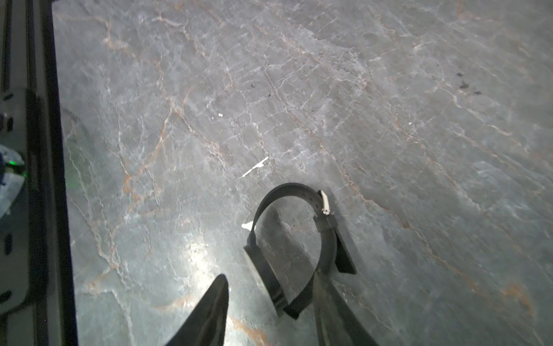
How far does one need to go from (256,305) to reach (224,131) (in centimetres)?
12.9

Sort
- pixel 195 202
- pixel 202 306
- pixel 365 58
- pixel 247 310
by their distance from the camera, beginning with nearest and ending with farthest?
pixel 202 306 → pixel 247 310 → pixel 195 202 → pixel 365 58

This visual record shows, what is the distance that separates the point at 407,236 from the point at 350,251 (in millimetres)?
41

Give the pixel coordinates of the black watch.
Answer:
(262, 277)

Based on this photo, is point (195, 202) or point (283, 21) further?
point (283, 21)

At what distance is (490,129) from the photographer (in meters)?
0.15

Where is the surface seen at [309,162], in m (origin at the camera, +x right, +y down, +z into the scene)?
(0.031, -0.007, 0.157)

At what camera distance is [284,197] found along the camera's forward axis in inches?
5.91

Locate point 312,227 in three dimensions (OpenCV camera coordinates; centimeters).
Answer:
(3.0, 3.8, 14.2)

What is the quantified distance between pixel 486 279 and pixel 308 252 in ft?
0.37

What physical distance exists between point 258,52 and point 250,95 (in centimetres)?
5.0

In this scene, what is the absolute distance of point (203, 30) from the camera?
216 mm

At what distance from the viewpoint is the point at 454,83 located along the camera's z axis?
16.8 cm

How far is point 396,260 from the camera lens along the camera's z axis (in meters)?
0.13

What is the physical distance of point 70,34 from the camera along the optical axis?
23.5cm

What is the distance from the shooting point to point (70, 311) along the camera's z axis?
0.454ft

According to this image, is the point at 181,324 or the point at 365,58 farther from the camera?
the point at 365,58

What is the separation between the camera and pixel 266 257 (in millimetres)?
138
